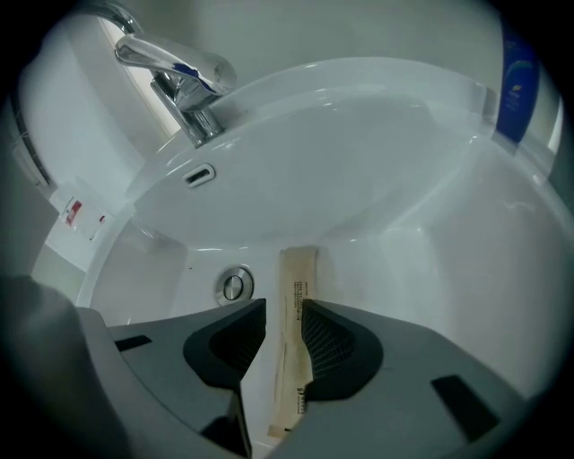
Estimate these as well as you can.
I want the depth gap: how far behind pixel (194, 320) is pixel (247, 348)? (Unit: centimeters)
Answer: 2.3 cm
Estimate the camera's range to pixel (259, 306).
[1] 9.5 cm [2] 6.5 cm
Answer: [1]
Estimate, in the real 3D scene, the distance from pixel (259, 306) to pixel (247, 348).
[1] 5.2 cm [2] 1.3 cm [3] 3.2 cm [4] 2.0 cm
Answer: [3]
